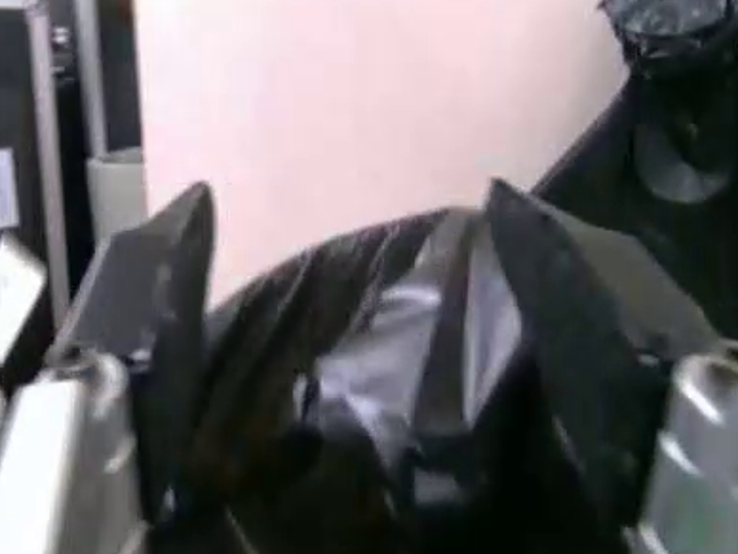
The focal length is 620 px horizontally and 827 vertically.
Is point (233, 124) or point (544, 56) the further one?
point (233, 124)

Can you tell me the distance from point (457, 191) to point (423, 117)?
54 mm

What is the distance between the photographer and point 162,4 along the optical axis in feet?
2.24

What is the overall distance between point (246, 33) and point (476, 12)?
0.25 meters

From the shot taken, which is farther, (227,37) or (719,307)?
(227,37)

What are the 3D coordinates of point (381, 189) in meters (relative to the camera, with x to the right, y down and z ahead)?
(0.008, -0.057, 0.541)

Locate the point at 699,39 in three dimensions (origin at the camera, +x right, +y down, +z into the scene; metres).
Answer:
(0.172, -0.095, 0.344)

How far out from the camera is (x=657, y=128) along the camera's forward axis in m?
0.39

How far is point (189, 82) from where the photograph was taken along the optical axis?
67.4cm

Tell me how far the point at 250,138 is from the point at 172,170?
0.14 metres

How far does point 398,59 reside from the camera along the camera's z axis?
51.4 cm

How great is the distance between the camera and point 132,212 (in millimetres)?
1049

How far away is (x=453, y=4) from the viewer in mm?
478

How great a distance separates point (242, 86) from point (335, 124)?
127 mm

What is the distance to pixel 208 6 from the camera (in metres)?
0.64

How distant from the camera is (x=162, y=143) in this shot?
71.8cm

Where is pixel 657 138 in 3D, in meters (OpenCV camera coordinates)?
(0.171, -0.063, 0.393)

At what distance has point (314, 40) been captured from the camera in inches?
22.09

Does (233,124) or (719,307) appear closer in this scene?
(719,307)

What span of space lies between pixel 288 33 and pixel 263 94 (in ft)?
0.19

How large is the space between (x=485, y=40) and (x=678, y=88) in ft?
0.46
